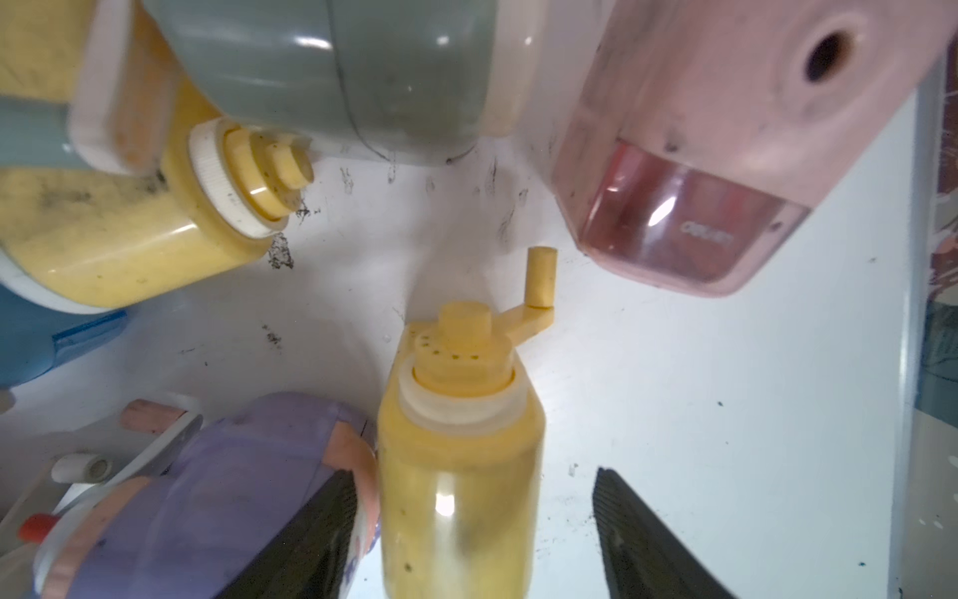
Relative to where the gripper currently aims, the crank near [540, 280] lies 2.2 centimeters right and 3.8 centimeters up.
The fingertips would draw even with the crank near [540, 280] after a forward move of 4.9 centimeters.
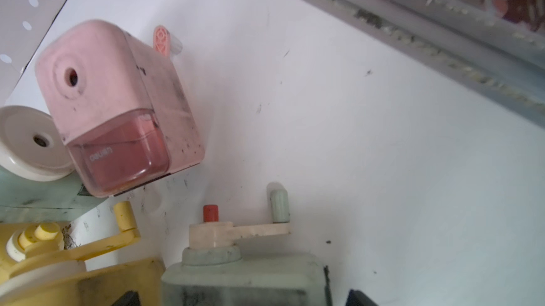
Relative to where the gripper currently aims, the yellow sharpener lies 8.7 centimeters left and 0.0 centimeters up.
